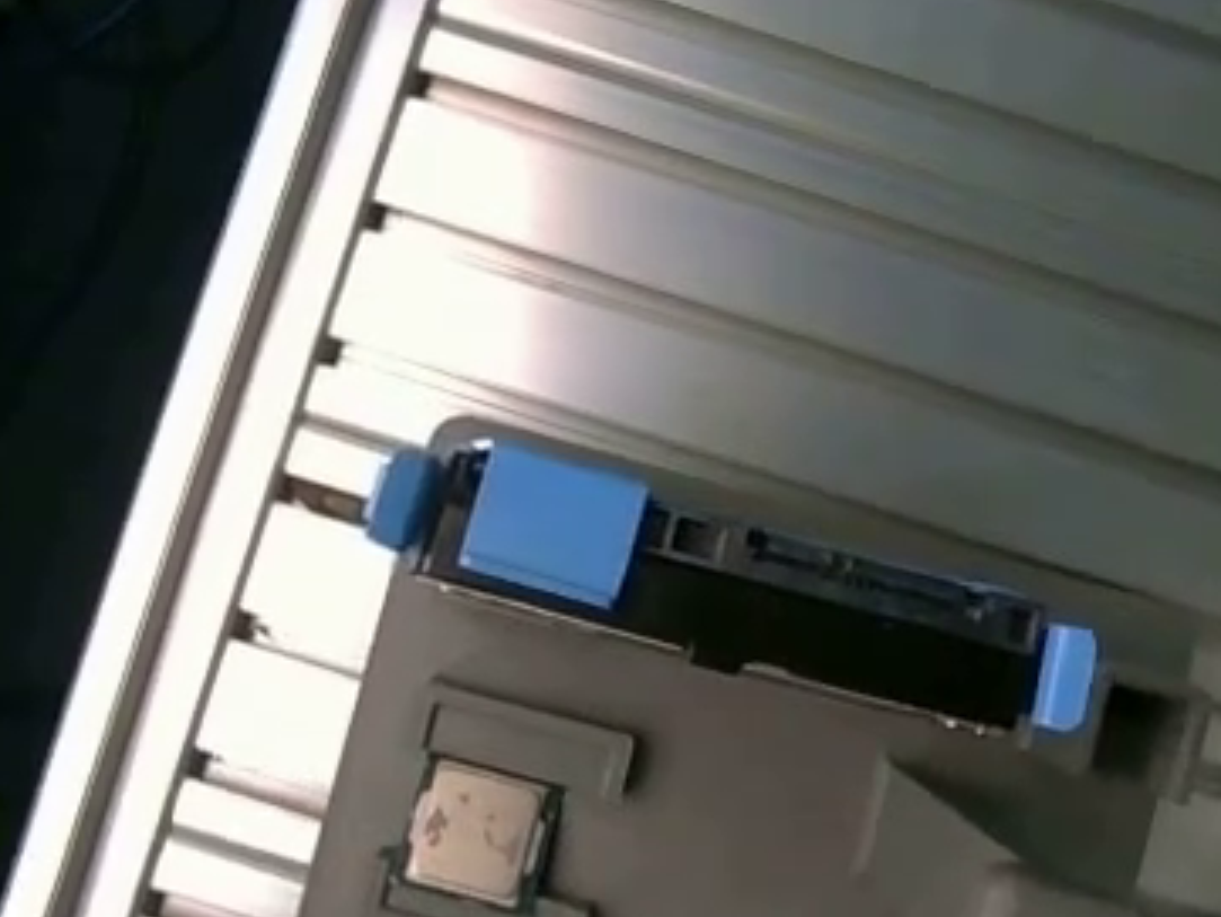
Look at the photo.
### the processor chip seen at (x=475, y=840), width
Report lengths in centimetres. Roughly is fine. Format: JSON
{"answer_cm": 3}

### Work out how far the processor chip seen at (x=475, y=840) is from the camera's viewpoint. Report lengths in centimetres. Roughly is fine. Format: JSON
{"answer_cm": 35}

